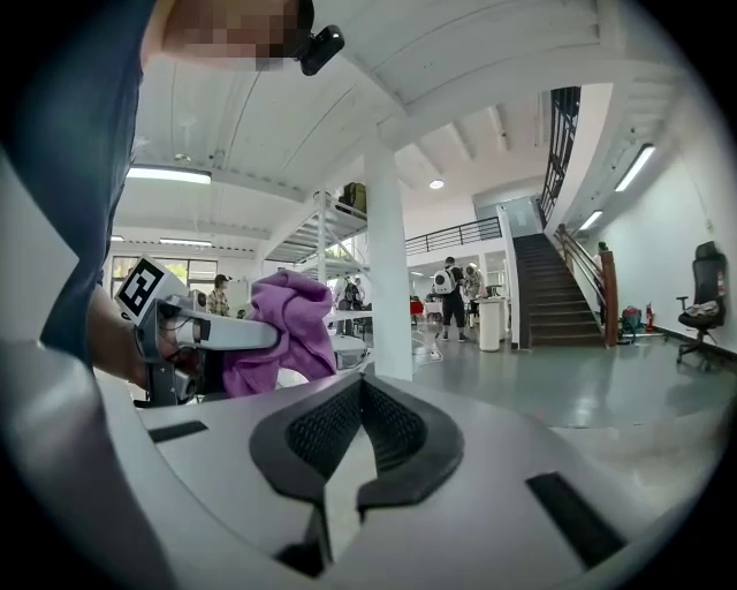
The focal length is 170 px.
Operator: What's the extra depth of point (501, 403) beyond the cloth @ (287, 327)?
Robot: Around 0.81m deeper.
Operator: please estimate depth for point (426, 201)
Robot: Somewhere near 6.63m.
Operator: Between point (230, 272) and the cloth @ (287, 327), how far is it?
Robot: Somewhere around 6.03m.
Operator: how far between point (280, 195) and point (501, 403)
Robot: approx 3.46m
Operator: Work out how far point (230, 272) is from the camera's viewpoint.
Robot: Around 4.55m.
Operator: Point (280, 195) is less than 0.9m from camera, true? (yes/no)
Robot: no
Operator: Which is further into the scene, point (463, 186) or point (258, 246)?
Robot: It would be point (463, 186).
